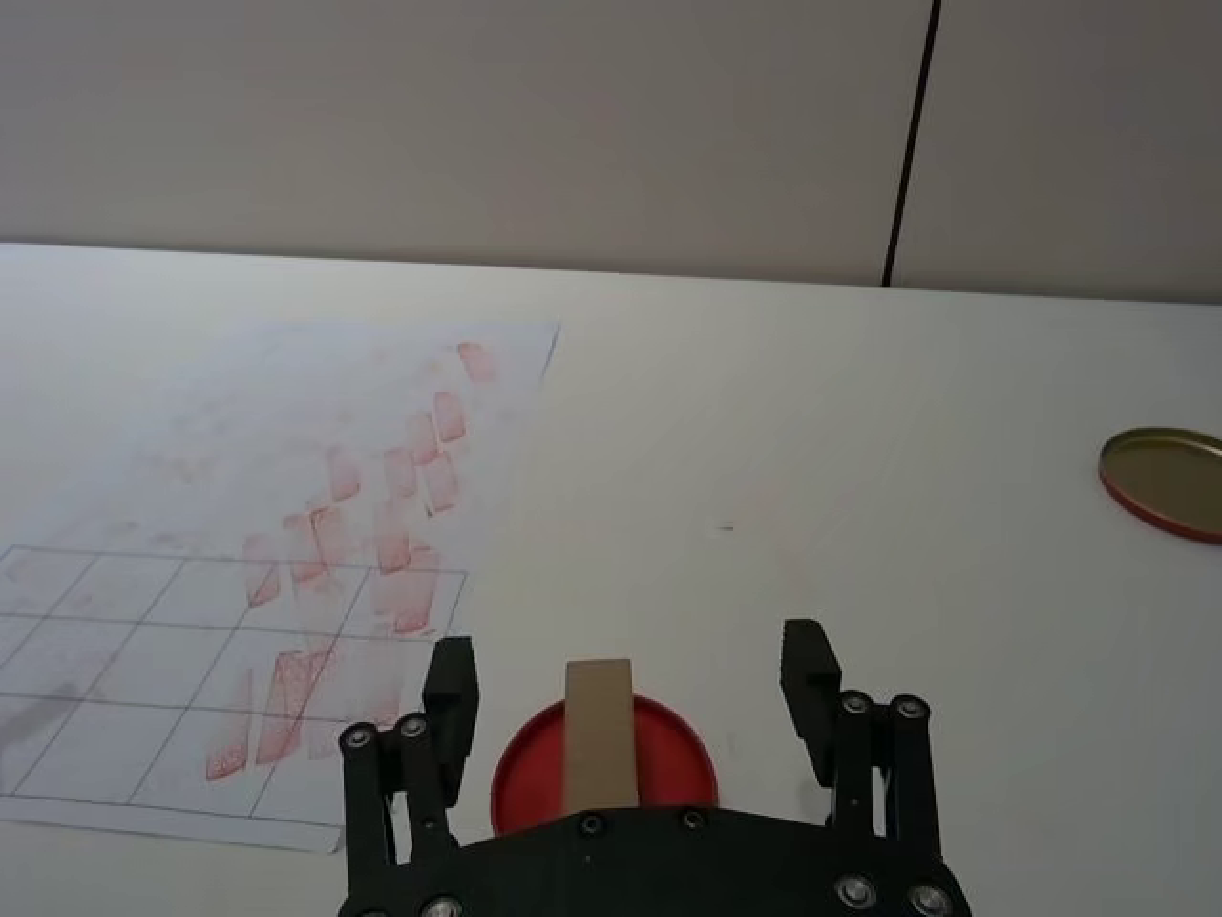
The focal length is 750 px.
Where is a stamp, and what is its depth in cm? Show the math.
Location: (598, 736)
Edges: (564, 736), (634, 736)
Apparent span = 634 - 564 = 70 px
Physical span: about 1.9 cm
Distance = focal length * physical span / apparent span = 750 * 1.9 / 70 = 20.4 cm
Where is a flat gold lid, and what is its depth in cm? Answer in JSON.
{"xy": [1165, 478], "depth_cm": 31.7}
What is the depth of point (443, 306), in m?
0.450
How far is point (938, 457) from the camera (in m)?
0.337
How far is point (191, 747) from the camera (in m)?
0.245
